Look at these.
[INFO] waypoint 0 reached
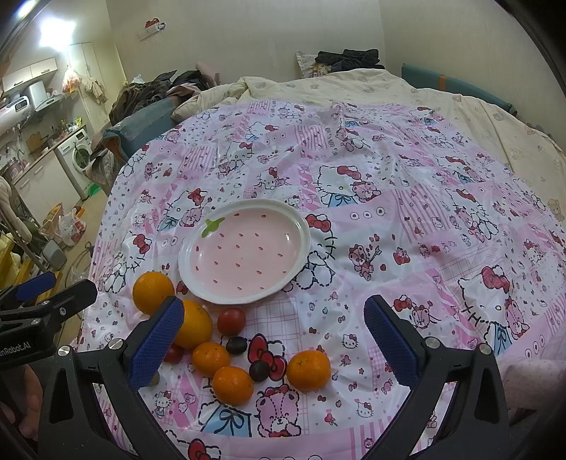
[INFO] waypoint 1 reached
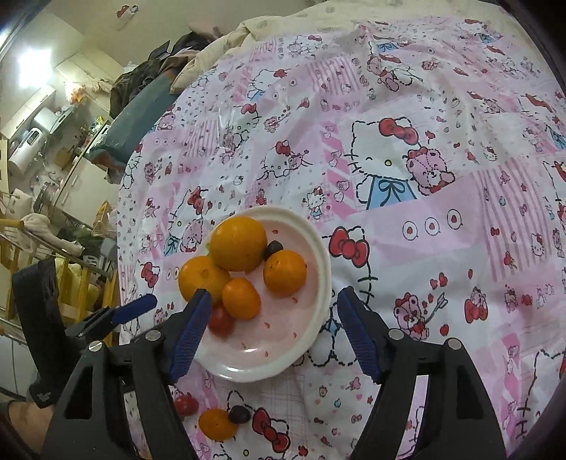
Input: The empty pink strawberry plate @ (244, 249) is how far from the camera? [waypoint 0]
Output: Around 338 millimeters.
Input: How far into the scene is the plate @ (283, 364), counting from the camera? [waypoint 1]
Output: Around 163 millimeters.
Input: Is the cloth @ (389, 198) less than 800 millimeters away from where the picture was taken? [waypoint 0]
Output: Yes.
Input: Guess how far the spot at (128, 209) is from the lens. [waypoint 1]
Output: Around 432 millimeters.
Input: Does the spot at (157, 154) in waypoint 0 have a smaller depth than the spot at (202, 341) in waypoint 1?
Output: No.
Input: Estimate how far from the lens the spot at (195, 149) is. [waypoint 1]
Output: Around 422 millimeters.
